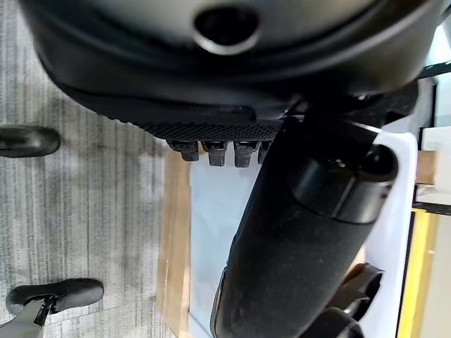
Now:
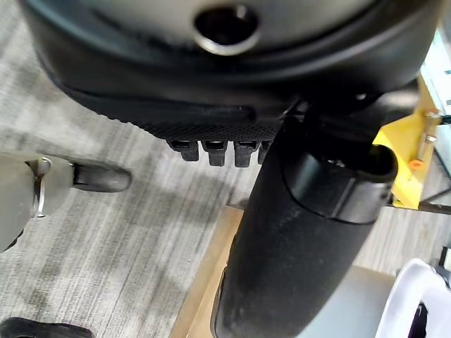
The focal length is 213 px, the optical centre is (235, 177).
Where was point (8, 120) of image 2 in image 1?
out of view
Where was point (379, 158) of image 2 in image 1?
on the gripper
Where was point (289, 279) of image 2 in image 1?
on the gripper
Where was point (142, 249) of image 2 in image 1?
[88, 202]
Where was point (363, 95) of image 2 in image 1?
on the gripper
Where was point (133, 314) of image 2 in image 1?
[108, 263]
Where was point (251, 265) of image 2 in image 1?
on the gripper
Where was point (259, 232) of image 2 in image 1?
on the gripper
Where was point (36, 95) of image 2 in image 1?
out of view
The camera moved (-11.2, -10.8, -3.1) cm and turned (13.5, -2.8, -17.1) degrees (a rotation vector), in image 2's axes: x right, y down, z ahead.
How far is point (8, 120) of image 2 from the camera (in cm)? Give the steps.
Same point in image 1: out of view, so can't triangulate
Depth ≈ 40.0 cm
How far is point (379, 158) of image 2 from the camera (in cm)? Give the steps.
Same point in image 1: it moves with the camera, so can't triangulate
Depth ≈ 6.7 cm
